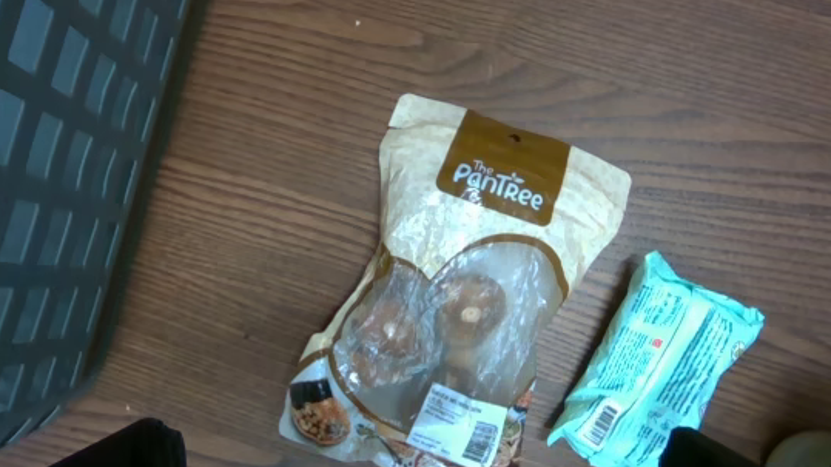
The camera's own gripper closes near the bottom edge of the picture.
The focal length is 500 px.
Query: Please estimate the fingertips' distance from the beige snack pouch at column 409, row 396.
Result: 7.4 inches.
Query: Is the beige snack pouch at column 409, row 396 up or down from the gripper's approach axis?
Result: Down.
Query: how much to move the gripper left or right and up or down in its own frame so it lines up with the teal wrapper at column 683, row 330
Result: 6.0 inches to the right / 3.2 inches down.
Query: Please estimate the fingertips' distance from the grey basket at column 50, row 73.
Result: 8.0 inches.
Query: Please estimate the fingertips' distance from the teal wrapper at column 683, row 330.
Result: 9.5 inches.
